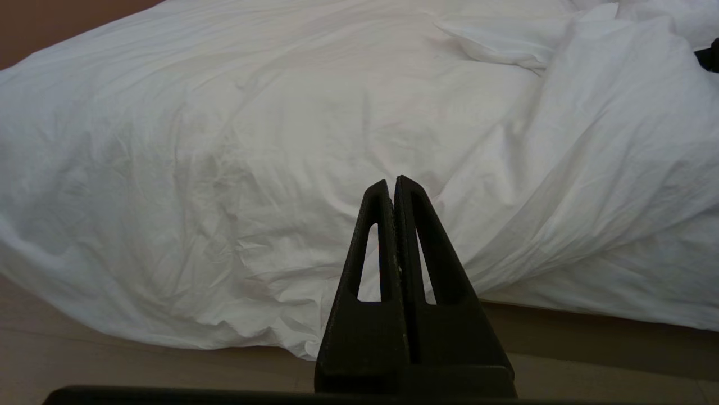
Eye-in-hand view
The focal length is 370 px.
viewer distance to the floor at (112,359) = 877 millimeters
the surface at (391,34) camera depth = 718 millimeters
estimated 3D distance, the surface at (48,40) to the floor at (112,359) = 1333 millimeters
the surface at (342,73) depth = 561 millimeters
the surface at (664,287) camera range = 522 millimeters
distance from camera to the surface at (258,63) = 633 millimeters
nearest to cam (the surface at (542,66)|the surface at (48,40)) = the surface at (542,66)
